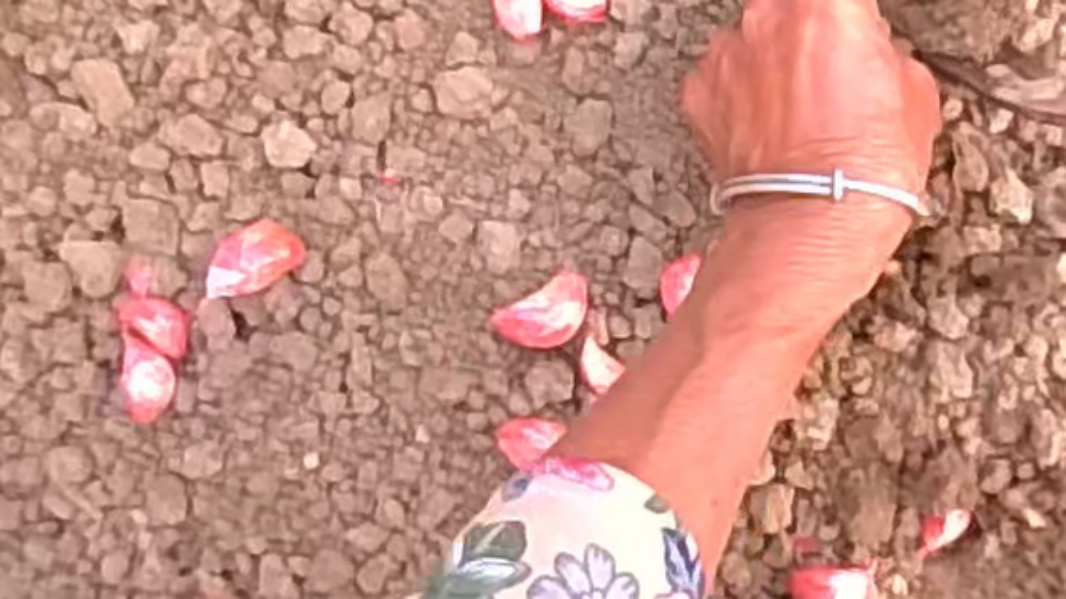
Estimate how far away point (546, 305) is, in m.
0.452
